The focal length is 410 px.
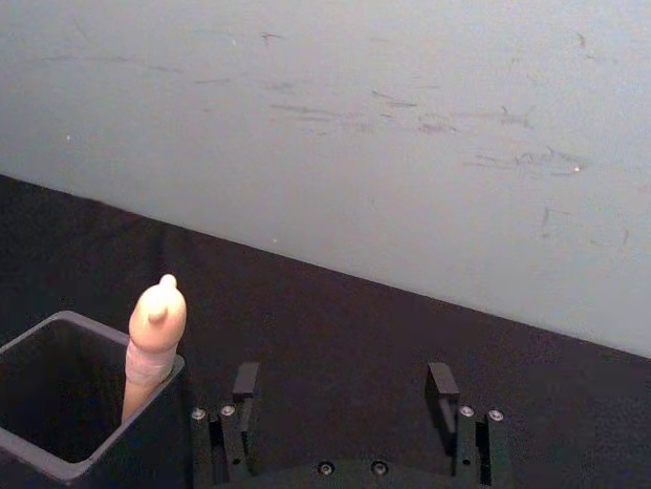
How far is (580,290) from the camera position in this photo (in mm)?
371

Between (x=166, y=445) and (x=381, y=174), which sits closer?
(x=166, y=445)

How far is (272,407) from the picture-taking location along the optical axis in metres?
0.303

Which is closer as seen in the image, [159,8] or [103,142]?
[159,8]

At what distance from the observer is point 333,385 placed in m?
0.321

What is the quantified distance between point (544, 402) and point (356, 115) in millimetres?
284

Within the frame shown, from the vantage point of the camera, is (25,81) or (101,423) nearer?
(101,423)

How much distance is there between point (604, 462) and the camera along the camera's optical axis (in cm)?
28.5

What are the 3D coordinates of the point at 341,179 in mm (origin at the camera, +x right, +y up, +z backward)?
(15, 63, -406)

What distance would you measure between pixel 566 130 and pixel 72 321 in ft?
1.144

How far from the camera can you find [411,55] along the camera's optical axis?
1.100 ft

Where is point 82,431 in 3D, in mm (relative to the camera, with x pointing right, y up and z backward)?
(-112, -86, -187)

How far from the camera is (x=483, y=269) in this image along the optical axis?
39.5 cm

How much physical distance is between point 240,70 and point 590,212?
1.101 feet

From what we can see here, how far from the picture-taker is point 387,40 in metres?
0.336

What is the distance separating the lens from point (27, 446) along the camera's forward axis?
11.5 centimetres

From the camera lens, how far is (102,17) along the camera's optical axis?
41.8 centimetres

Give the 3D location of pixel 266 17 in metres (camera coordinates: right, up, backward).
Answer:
(-0.052, 0.200, -0.362)

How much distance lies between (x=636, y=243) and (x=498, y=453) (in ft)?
1.003

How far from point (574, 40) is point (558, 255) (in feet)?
0.569

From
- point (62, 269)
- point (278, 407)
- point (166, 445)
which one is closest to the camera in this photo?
point (166, 445)

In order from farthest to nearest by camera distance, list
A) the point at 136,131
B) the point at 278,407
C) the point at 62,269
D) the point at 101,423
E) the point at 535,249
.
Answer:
the point at 136,131
the point at 62,269
the point at 535,249
the point at 278,407
the point at 101,423

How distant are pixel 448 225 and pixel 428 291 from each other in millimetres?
77
